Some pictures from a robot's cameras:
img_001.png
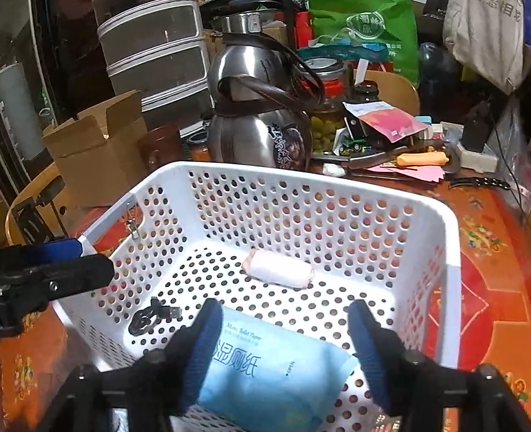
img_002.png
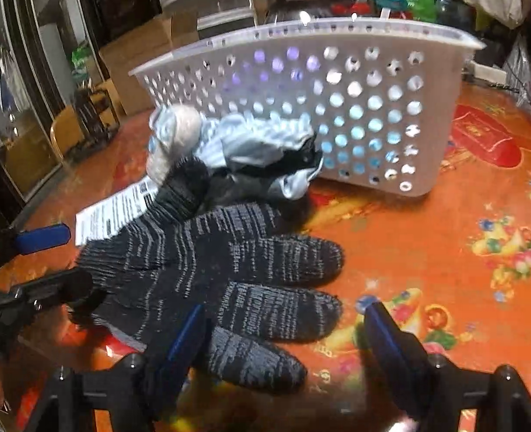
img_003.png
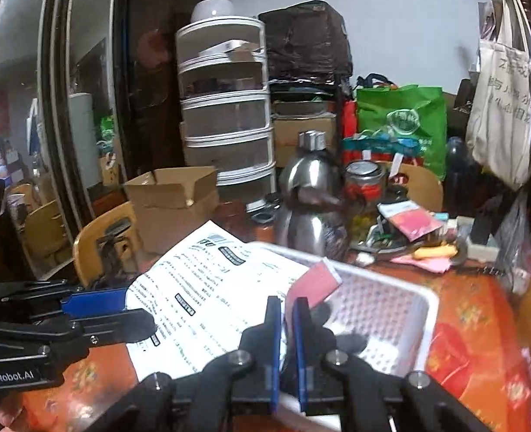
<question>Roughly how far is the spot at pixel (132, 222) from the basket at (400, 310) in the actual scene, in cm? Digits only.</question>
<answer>77.5</answer>
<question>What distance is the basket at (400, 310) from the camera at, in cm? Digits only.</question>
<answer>31.1</answer>
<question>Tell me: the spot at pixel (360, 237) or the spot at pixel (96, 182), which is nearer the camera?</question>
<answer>spot at pixel (360, 237)</answer>
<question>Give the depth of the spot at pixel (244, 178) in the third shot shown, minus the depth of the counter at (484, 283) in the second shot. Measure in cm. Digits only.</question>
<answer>55.5</answer>
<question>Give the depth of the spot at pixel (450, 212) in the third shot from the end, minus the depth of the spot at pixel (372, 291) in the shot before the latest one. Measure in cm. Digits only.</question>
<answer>2.5</answer>
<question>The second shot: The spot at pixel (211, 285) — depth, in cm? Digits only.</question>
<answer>14.9</answer>
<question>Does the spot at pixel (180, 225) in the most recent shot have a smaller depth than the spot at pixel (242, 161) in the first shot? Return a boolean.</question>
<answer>false</answer>
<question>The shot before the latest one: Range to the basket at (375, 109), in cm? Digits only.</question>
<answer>13.7</answer>
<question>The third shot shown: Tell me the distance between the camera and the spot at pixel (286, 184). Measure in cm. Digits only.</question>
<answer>49.8</answer>
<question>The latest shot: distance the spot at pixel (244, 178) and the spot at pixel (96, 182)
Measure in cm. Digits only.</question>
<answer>109.6</answer>
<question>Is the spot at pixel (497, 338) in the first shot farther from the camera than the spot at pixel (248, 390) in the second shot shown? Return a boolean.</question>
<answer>true</answer>
